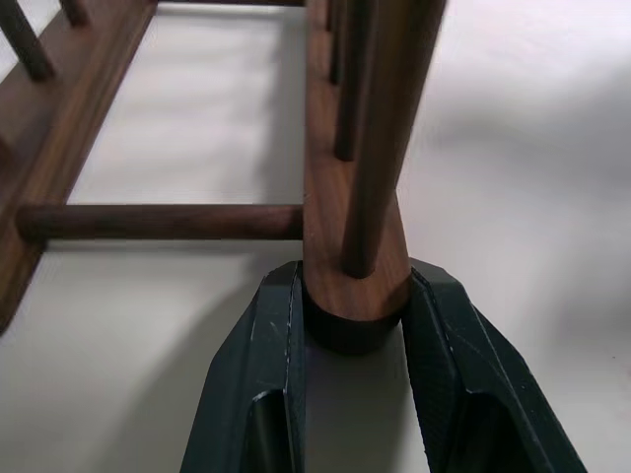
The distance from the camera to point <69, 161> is 120 millimetres.
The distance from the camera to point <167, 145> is 137 millimetres.
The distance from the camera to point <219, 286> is 104 millimetres.
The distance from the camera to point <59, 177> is 114 millimetres.
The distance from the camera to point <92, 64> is 141 millimetres.
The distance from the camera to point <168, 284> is 103 millimetres.
